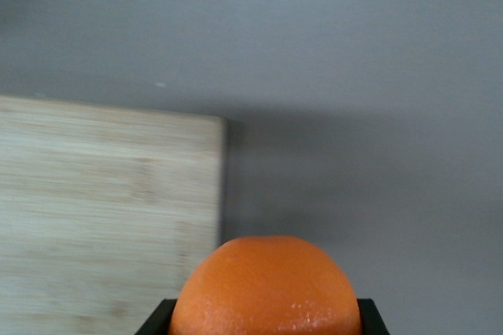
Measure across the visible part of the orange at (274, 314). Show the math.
True span ≈ 6.8 cm
Edges: (173, 314), (358, 314)
Span in pixels = 358 - 173 = 185 px
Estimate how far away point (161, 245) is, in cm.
29.0
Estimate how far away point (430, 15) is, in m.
0.255
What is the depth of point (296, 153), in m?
0.282
